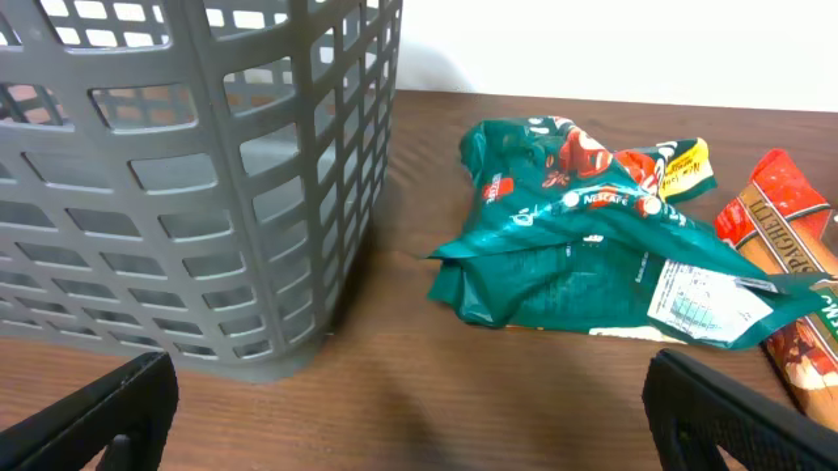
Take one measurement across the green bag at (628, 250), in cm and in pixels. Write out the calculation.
Real size ≈ 12.7 cm
Opposite edges: (622, 327), (638, 149)
Size in pixels = √((638 - 622)² + (327 - 149)²) = 179 px
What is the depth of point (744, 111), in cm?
56.6
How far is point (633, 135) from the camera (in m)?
0.510
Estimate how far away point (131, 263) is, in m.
0.178
